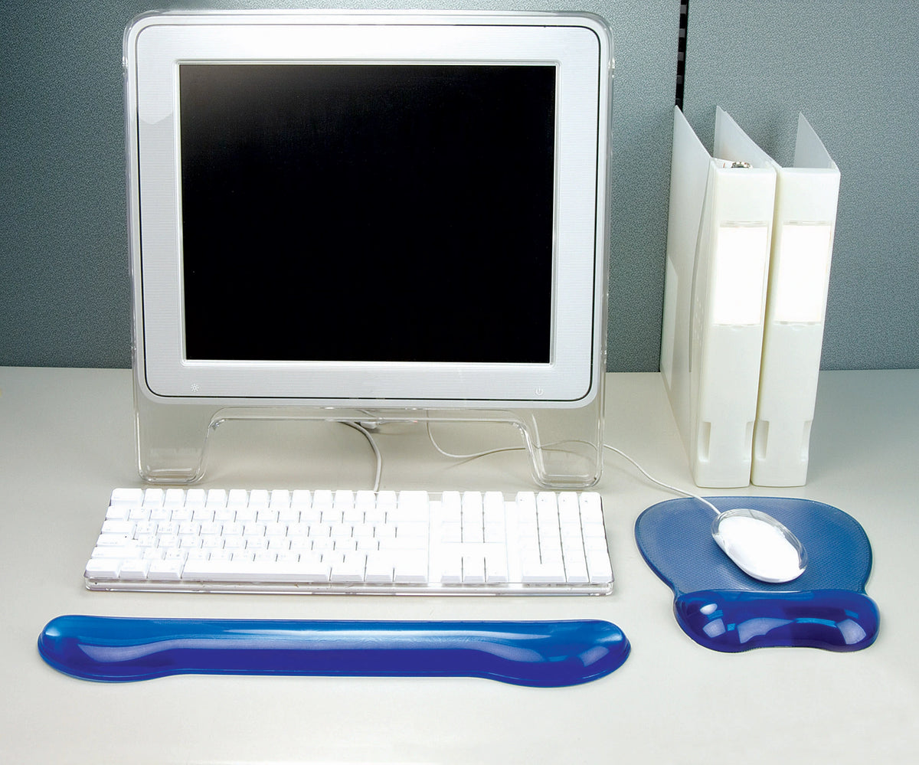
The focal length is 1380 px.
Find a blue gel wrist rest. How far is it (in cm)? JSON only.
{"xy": [332, 647], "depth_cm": 107.8}
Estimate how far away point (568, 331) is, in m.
1.283
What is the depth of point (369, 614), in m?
1.129
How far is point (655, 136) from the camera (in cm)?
154.5
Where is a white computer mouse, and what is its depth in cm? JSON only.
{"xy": [759, 545], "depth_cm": 118.1}
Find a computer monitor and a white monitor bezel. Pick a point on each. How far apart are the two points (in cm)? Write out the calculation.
Computer monitor: at (367, 207), depth ~ 126.9 cm
White monitor bezel: at (367, 46), depth ~ 124.0 cm
Offset across the image ~ 14.0 cm
Depth offset = 126.9 - 124.0 = 2.9 cm
Straight-line distance = sqrt(offset across the image**2 + depth offset**2) = sqrt(14.0**2 + 2.9**2) = 14.3 cm
